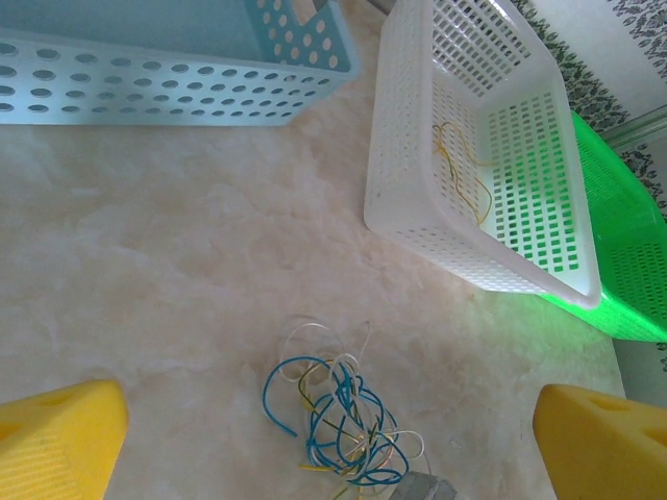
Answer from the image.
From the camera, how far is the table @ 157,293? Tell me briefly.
Measured from the camera, the table @ 157,293 is 24.4 centimetres away.
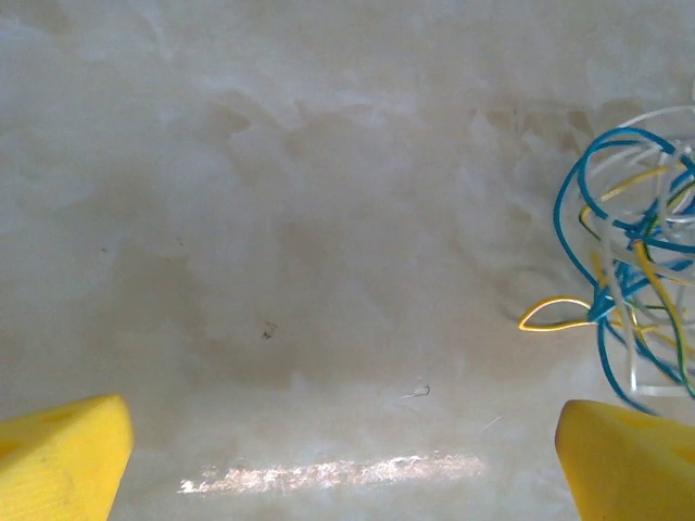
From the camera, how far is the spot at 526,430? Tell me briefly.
Measured from the camera, the spot at 526,430 is 15.8 centimetres away.
